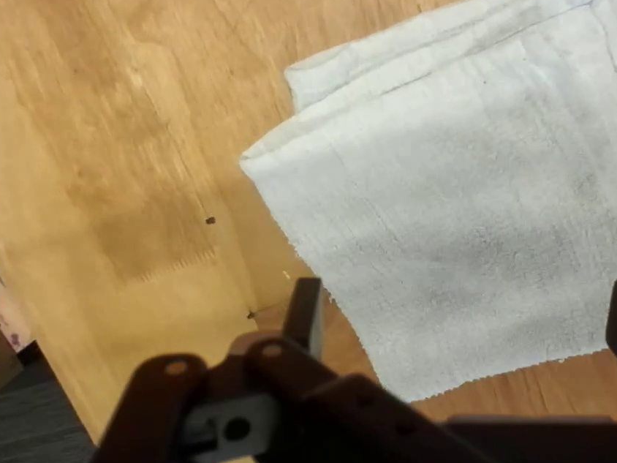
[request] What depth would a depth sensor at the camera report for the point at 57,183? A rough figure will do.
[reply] 341 millimetres
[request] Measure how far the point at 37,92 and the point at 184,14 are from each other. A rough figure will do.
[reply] 100 millimetres
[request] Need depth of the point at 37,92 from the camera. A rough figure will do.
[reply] 328 millimetres
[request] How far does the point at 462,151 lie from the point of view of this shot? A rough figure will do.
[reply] 278 millimetres
